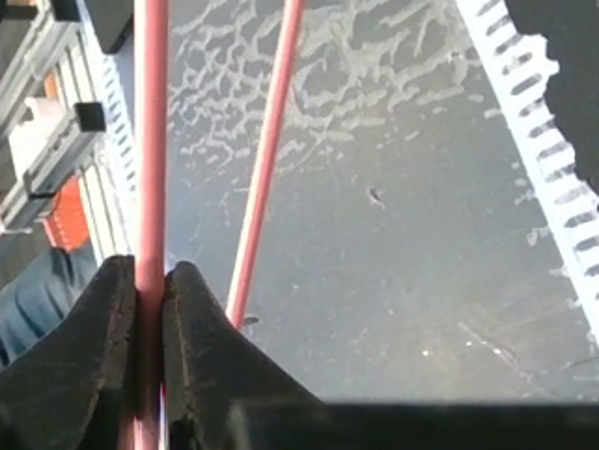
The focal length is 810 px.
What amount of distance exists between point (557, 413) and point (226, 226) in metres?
0.552

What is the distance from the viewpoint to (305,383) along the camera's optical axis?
20.97 inches

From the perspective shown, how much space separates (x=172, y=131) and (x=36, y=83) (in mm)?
273

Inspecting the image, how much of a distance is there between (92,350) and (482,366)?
1.170 feet

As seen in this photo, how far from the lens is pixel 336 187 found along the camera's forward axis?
49.4 centimetres

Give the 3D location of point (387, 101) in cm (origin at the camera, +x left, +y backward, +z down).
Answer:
(-4.6, -45.5, -6.8)

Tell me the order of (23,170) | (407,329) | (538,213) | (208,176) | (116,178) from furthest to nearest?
(23,170), (116,178), (208,176), (407,329), (538,213)

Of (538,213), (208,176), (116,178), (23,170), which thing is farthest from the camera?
(23,170)

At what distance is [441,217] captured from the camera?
1.430 ft

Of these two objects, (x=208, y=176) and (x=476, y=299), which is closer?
(x=476, y=299)

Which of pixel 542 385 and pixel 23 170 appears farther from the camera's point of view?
pixel 23 170

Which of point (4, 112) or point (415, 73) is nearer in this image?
point (415, 73)

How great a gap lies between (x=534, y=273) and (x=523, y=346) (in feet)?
0.118

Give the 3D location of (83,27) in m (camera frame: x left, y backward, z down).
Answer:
(0.204, -0.731, -0.186)

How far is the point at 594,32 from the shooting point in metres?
0.362

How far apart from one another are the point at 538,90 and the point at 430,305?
12.7 cm

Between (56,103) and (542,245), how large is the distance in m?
0.541

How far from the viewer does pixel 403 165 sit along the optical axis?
451 mm

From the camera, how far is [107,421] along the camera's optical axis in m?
0.074

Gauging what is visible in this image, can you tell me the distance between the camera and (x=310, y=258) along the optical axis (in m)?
0.519

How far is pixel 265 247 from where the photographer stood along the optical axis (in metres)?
0.550

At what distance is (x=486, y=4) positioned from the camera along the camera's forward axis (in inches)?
15.75

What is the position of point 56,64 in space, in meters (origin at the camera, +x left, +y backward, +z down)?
(0.245, -0.783, -0.162)
